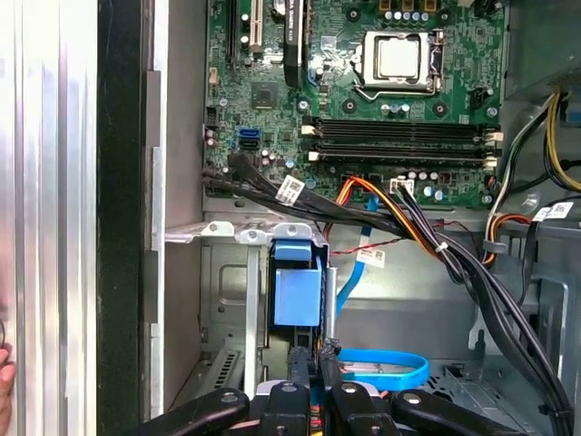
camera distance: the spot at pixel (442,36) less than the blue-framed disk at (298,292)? no
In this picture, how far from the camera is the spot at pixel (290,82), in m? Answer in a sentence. From where the picture was taken, the spot at pixel (290,82) is about 0.266 m away.
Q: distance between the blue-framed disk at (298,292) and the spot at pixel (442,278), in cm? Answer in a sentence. A straight line from the blue-framed disk at (298,292) to the spot at pixel (442,278) would be 20.8 cm long.
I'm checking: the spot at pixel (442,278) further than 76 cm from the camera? no
